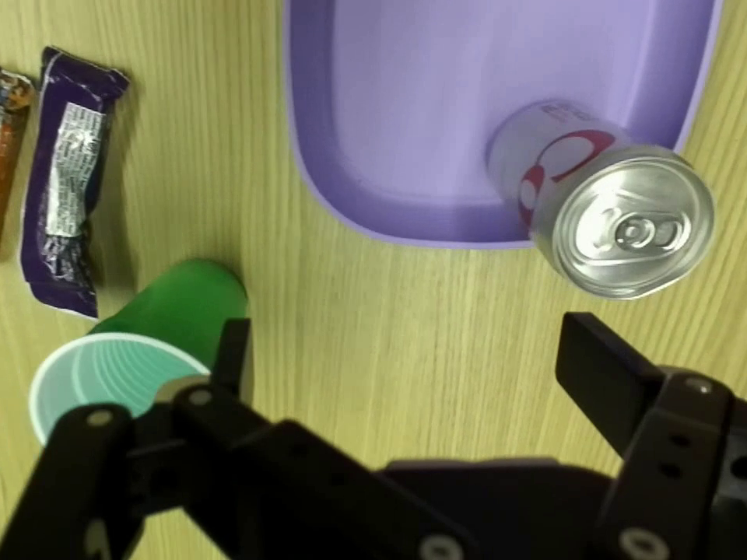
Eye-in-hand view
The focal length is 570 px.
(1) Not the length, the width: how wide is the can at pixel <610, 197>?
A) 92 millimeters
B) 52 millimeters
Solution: B
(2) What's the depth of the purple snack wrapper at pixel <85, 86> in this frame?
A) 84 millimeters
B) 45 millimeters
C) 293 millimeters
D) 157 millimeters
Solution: C
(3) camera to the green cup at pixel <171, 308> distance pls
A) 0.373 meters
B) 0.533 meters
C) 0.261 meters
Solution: C
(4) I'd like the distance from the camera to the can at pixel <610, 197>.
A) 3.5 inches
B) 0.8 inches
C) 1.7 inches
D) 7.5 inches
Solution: D
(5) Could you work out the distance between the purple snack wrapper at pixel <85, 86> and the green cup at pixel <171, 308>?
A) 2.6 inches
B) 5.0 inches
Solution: B
